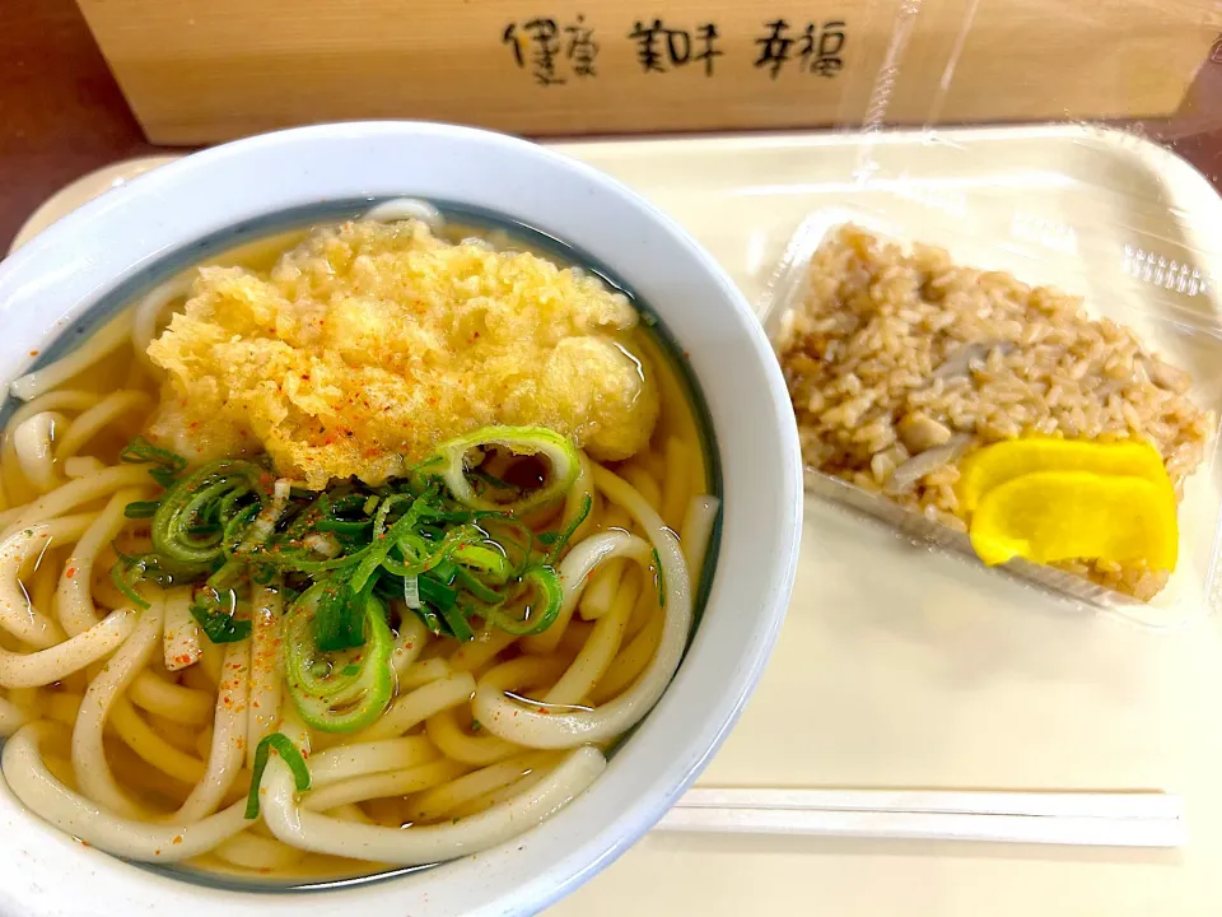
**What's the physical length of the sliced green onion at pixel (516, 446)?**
3.4 cm

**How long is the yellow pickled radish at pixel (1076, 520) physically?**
5.1 cm

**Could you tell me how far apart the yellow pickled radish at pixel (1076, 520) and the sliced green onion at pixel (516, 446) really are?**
14.3 cm

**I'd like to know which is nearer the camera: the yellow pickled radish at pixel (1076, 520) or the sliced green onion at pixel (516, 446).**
The sliced green onion

